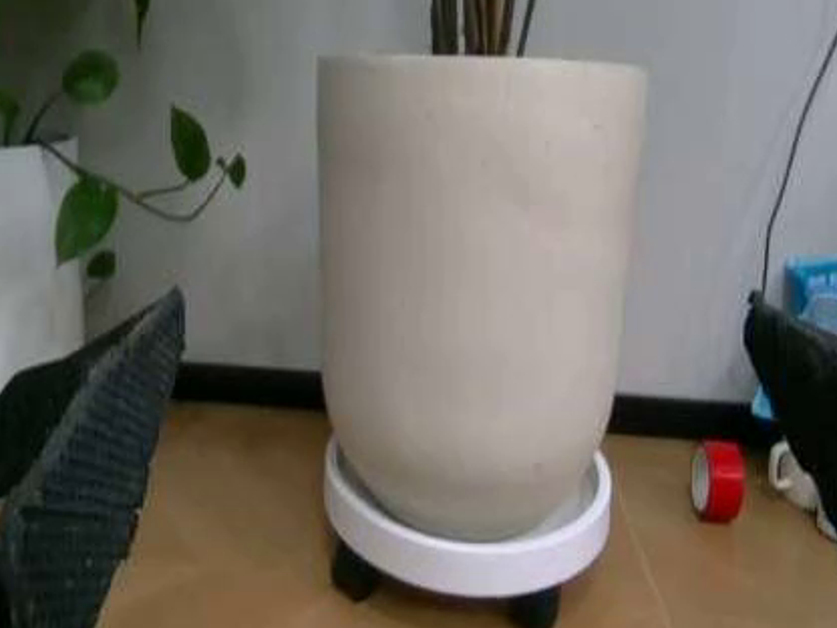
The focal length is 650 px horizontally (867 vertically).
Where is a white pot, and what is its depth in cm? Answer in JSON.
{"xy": [477, 176], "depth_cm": 66.3}
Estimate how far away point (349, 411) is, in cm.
79.8
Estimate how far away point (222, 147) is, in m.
1.226
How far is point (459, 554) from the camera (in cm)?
74.9
